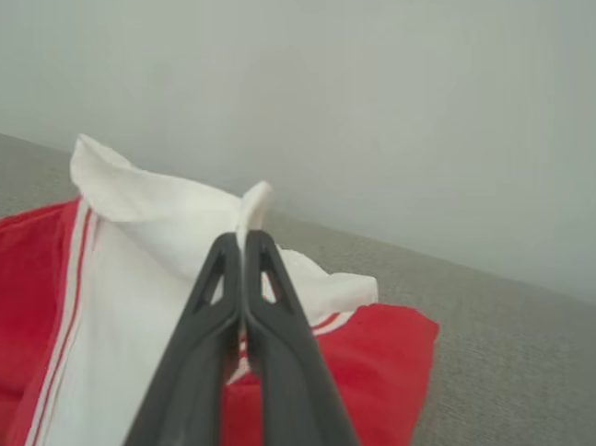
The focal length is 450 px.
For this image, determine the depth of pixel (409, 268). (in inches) 12.6
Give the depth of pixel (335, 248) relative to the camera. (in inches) 13.1
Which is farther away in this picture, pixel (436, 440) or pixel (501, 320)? pixel (501, 320)
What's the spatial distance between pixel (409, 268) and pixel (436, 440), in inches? 5.4
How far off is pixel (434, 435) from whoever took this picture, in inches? 8.0
